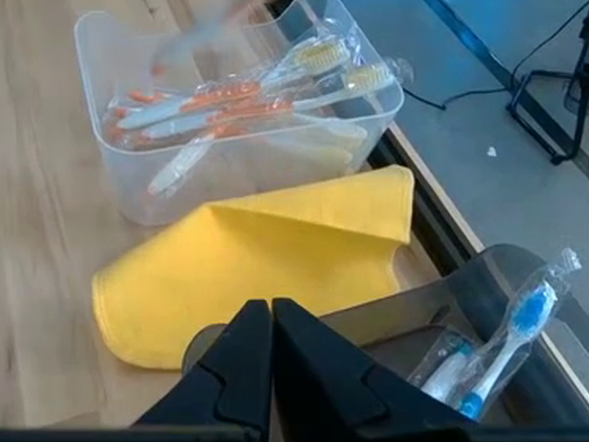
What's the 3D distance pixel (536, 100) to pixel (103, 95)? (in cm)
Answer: Best guess: 194.5 cm.
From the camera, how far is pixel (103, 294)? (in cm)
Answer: I'd say 26.7 cm.
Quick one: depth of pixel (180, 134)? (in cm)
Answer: Somewhere near 35.6 cm.
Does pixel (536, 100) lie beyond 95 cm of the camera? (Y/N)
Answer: Y
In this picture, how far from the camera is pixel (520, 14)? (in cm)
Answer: It's 242.5 cm away.
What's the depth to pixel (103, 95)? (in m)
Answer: 0.370 m or so.
